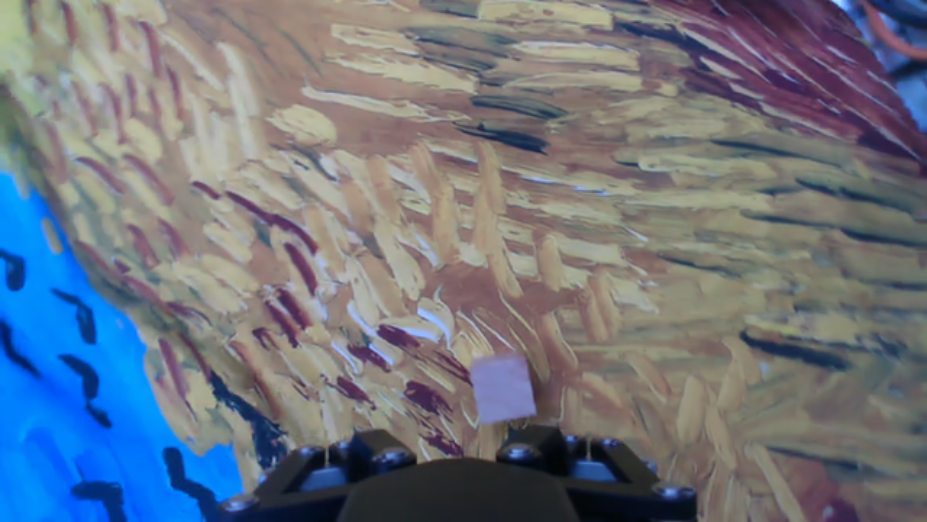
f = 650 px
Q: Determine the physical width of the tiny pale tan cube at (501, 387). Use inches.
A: 1.3 inches
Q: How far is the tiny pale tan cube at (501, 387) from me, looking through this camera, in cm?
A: 34.2 centimeters
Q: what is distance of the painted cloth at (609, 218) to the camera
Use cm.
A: 36.6 centimeters
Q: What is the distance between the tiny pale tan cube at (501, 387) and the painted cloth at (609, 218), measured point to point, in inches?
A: 4.4 inches
